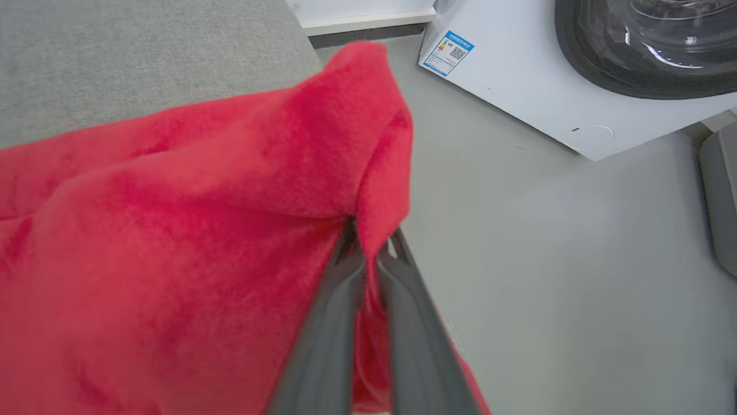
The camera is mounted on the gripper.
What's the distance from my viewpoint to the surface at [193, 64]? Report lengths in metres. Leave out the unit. 0.183
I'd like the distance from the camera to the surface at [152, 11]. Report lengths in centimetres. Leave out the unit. 18.3
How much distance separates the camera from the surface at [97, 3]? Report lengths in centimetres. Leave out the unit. 17.0
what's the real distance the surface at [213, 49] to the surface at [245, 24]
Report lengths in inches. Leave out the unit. 1.5
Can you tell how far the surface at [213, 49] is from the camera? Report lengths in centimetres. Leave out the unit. 19.3
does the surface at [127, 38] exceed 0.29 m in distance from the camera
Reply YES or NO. NO
